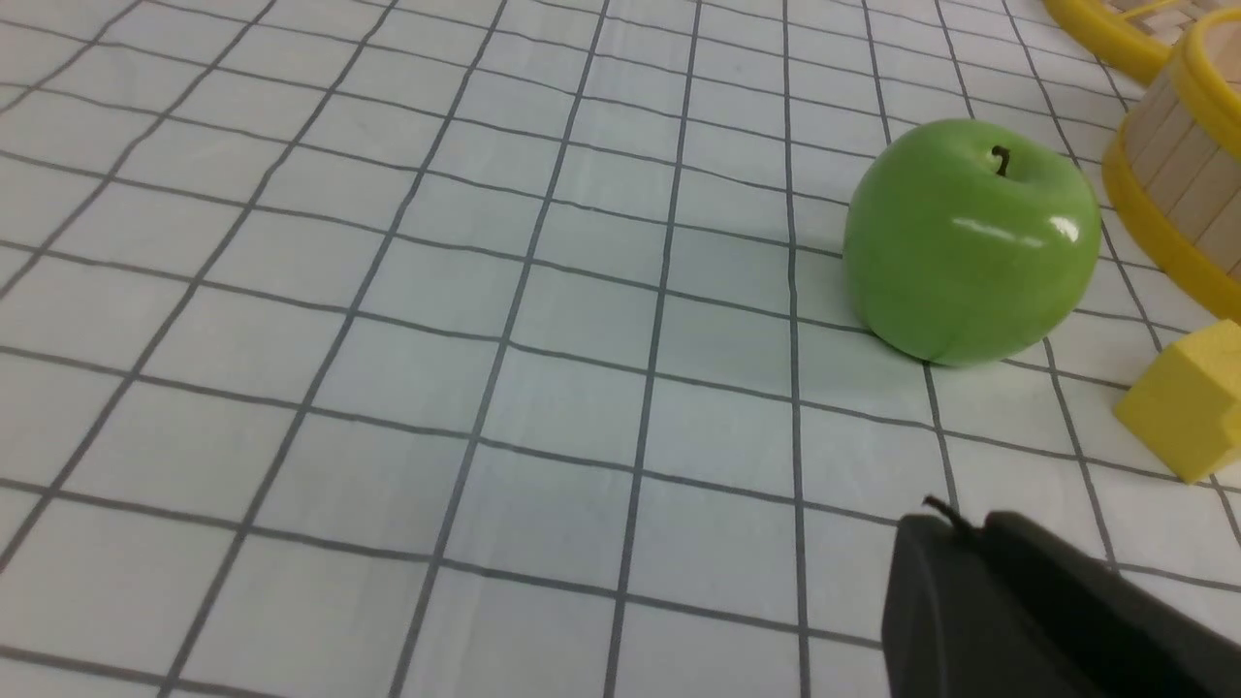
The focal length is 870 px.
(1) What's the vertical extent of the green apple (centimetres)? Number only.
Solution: 6.9
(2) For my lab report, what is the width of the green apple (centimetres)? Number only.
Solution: 7.6
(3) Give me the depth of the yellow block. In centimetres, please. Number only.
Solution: 28.1
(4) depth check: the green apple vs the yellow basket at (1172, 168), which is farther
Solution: yellow basket
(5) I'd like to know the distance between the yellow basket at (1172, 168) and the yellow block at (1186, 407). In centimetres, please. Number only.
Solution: 13.8
